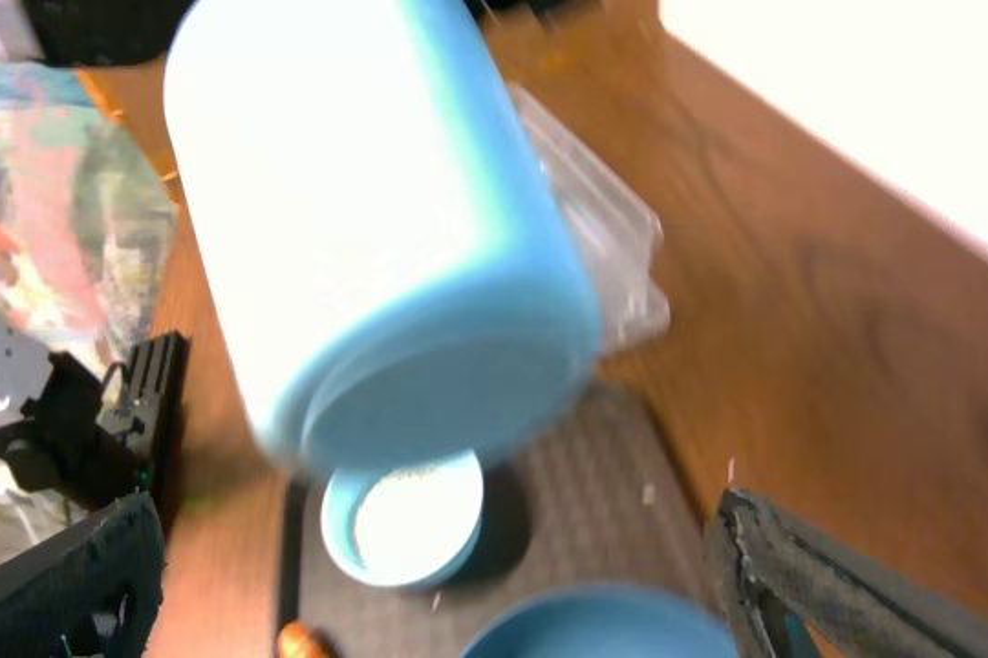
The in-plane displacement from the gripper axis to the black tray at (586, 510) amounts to 0.114 m to the right and 0.226 m down.
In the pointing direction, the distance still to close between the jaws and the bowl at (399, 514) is 0.282 m.
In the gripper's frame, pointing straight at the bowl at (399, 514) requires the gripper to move down.
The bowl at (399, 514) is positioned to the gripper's left.
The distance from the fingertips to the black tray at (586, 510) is 0.363 m.
